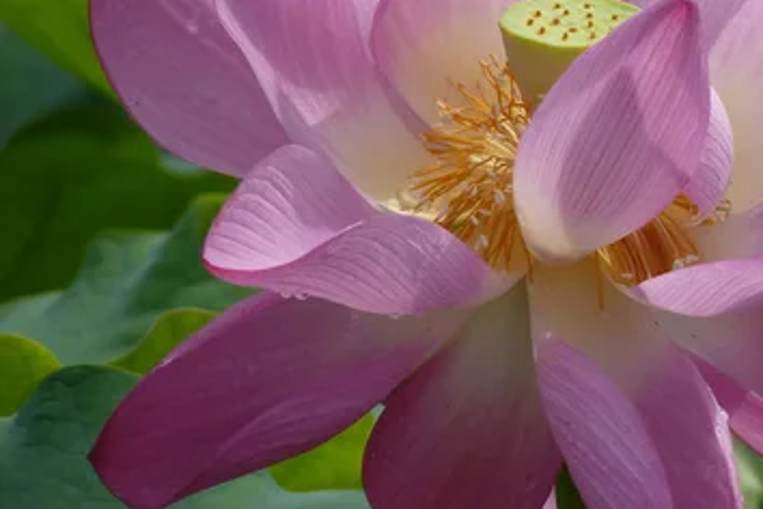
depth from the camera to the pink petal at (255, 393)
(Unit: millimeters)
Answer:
623 millimetres
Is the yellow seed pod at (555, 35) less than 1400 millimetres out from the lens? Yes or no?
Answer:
yes
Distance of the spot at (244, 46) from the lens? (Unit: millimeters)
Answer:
658 millimetres
